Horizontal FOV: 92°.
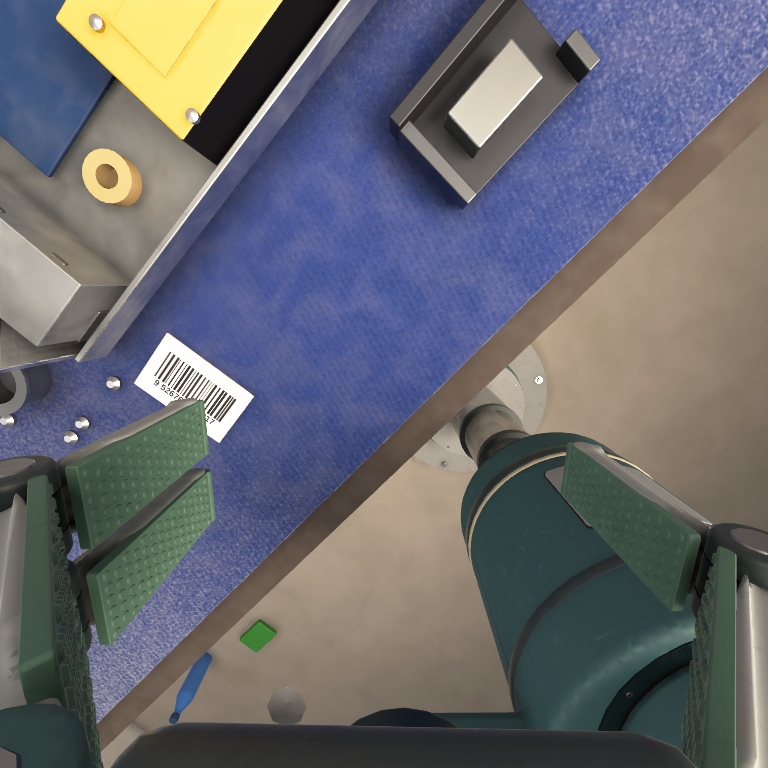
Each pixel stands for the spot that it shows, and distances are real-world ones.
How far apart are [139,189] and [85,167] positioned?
5.4 centimetres

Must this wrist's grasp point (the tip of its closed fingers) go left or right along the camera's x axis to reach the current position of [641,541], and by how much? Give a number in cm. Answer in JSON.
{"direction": "right", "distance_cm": 8.3}

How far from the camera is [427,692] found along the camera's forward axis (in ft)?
5.442

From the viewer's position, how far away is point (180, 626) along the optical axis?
0.609m

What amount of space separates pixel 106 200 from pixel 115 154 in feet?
0.166

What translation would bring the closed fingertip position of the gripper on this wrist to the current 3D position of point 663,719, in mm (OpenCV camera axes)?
(188, 189, 77)

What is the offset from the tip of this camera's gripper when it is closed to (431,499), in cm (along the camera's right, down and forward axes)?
(18.3, 40.9, 125.1)

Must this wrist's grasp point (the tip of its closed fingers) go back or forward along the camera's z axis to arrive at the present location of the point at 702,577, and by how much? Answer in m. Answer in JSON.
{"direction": "back", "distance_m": 0.067}

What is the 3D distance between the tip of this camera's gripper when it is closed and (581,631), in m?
0.256

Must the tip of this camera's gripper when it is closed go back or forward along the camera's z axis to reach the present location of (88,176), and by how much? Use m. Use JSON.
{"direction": "forward", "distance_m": 0.244}

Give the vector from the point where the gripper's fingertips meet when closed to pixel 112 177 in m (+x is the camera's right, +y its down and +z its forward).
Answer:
(-0.321, -0.281, 0.261)

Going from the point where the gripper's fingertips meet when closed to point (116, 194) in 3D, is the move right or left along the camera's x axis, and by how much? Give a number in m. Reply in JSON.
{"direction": "left", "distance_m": 0.307}

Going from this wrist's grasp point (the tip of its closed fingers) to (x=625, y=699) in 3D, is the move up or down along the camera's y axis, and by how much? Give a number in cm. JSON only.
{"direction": "down", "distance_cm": 19.4}

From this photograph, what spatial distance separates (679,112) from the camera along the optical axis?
0.420m

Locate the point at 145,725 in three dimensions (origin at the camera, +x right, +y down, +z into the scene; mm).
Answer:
(-1125, 1612, 1735)

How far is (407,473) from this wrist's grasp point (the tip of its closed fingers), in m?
1.266

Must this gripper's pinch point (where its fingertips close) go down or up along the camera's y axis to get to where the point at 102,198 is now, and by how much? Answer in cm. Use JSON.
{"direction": "up", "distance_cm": 25.0}

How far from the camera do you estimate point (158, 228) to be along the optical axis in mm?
445

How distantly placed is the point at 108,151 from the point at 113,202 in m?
0.052

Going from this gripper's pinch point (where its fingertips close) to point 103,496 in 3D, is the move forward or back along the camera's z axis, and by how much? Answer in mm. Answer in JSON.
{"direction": "back", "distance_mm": 64}
